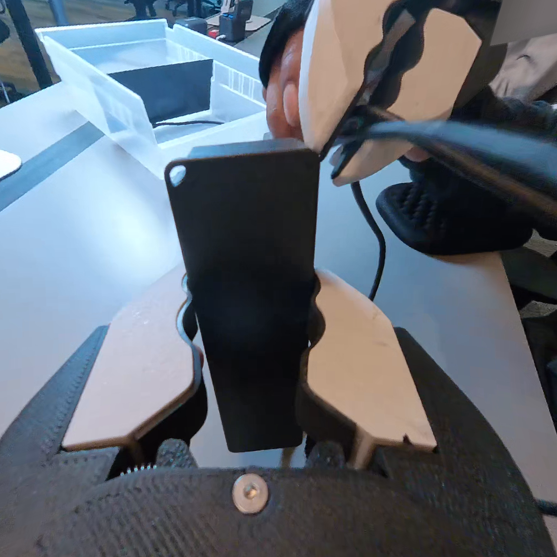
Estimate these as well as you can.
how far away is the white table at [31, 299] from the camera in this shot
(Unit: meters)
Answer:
0.246 m
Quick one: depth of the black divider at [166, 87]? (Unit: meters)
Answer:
0.457 m
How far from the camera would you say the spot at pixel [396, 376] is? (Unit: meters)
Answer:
0.078 m
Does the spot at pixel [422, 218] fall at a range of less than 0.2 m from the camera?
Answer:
Nope
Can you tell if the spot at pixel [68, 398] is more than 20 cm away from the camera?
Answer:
Nope
